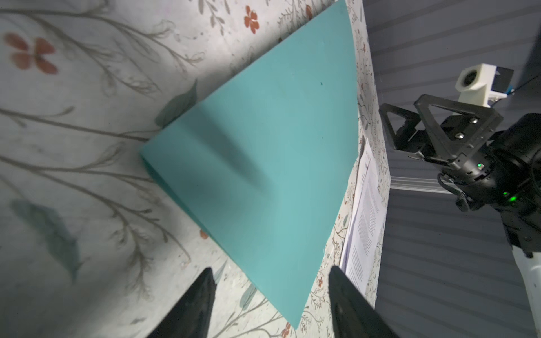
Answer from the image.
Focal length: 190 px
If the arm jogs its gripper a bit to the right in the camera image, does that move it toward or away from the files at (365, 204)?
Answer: toward
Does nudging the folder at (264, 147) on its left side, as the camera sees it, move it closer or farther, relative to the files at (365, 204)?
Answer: closer
